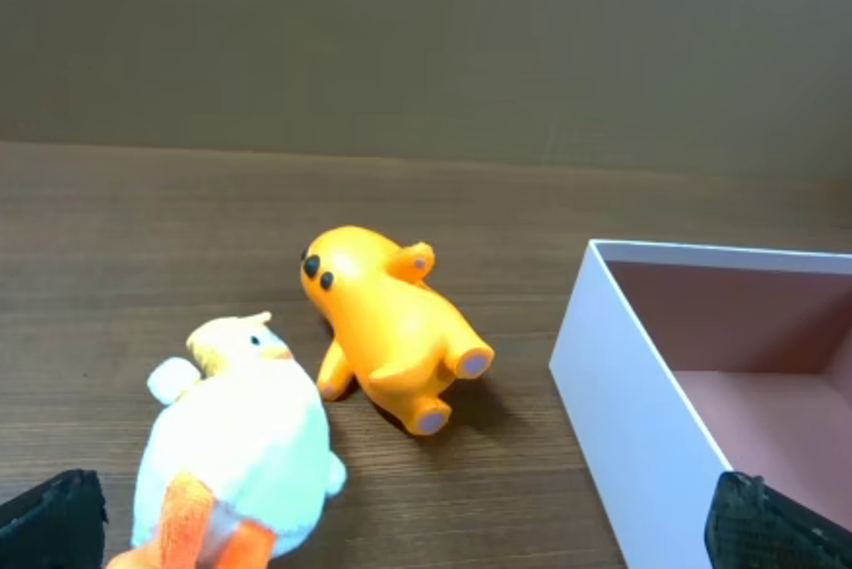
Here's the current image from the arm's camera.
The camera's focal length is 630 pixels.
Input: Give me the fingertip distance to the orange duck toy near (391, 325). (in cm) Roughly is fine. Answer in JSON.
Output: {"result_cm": 22}
